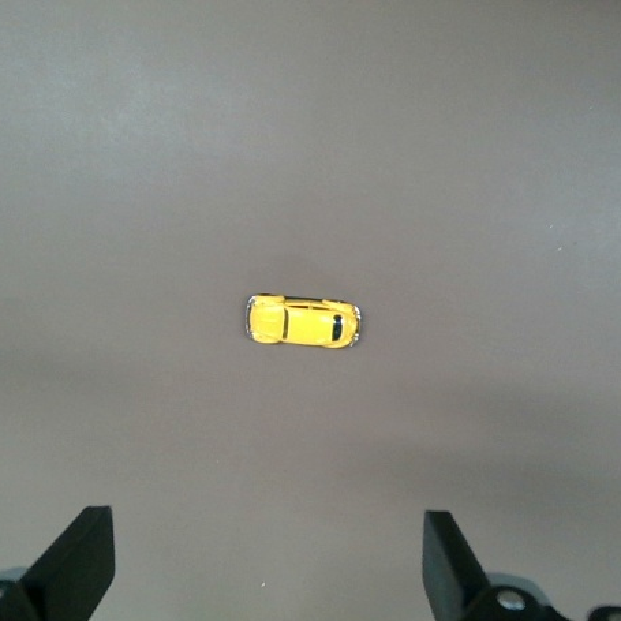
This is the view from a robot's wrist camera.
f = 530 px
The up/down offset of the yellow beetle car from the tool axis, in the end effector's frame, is 3 cm up.
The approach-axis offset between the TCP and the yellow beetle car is 35 cm.
